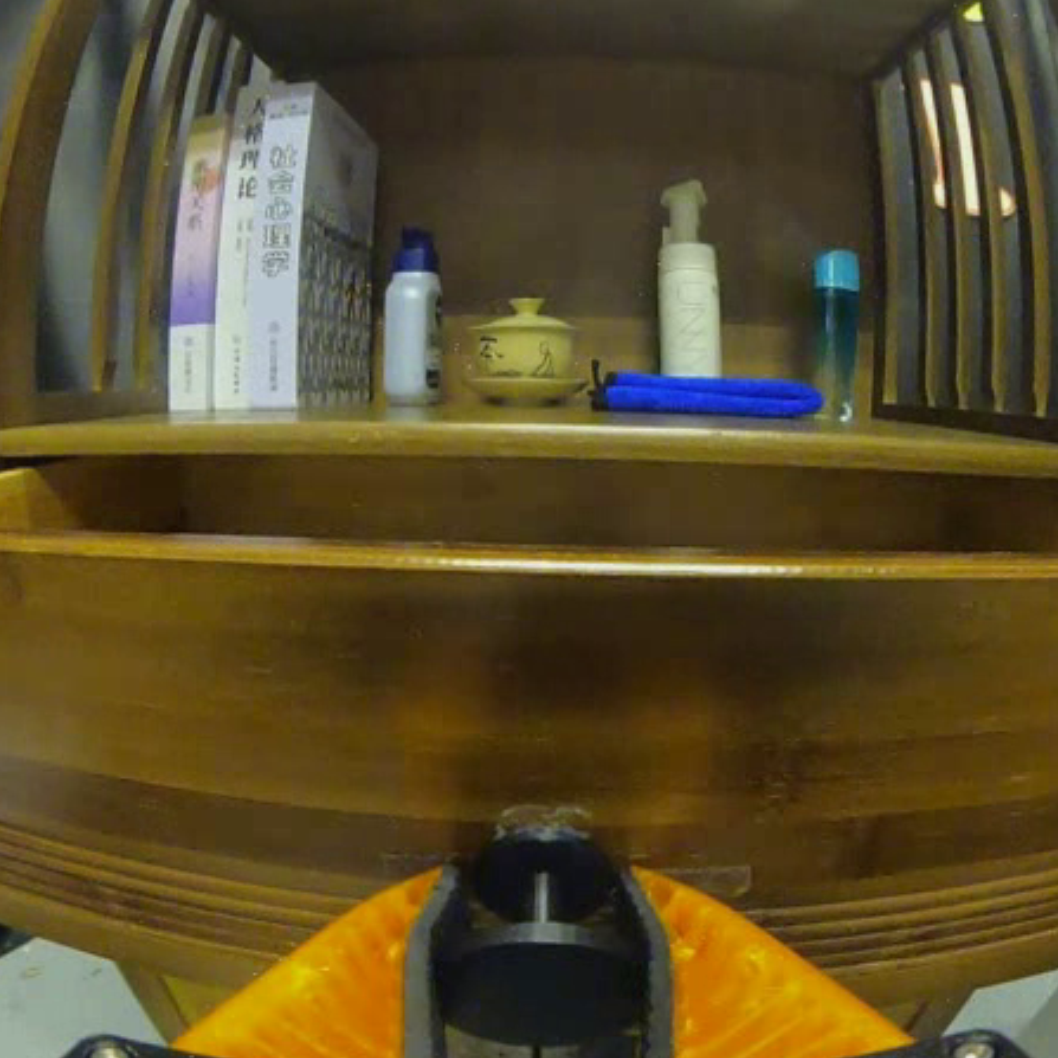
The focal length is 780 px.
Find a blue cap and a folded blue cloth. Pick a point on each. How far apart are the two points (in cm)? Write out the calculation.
Blue cap: pixel (415, 252), depth ≈ 48.9 cm
Folded blue cloth: pixel (708, 394), depth ≈ 45.7 cm
Offset in the image plane ≈ 22.6 cm
Depth offset = 48.9 - 45.7 = 3.2 cm
Distance = √(offset in the image plane² + depth offset²) = √(22.6² + 3.2²) = 22.8 cm
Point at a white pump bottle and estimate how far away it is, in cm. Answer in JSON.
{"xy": [685, 282], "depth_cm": 51.7}
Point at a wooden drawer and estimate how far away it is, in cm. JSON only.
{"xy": [557, 689], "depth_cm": 14.0}
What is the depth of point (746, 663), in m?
0.137
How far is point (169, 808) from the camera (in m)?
0.152
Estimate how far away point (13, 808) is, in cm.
15.6
